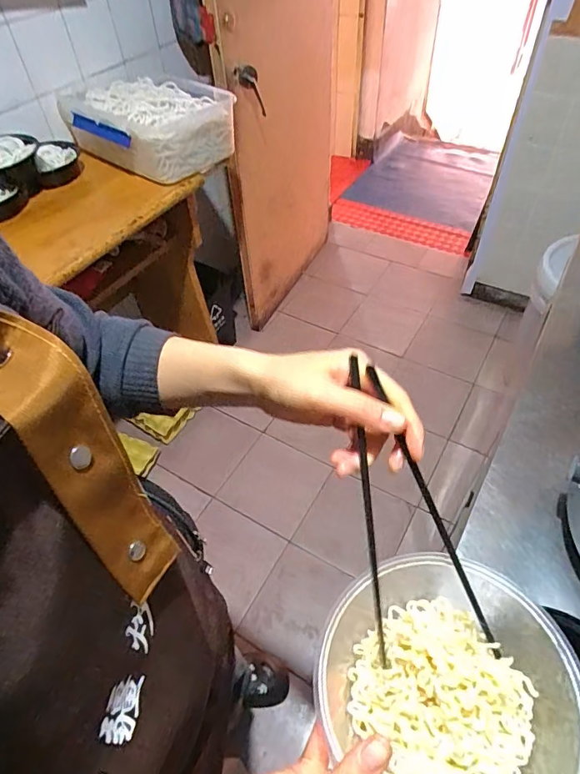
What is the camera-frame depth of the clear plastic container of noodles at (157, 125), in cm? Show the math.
Edge pixels: (57, 108), (233, 113)
Actual size across the line of sight ≈ 44.2 cm
Size in the image = √((233 − 57)² + (113 − 108)²) = 176 px
Focal length ≈ 460 px
Distance from the camera = focal length × actual size / size in the image = 460 × 44.2 / 176 = 115.5 cm
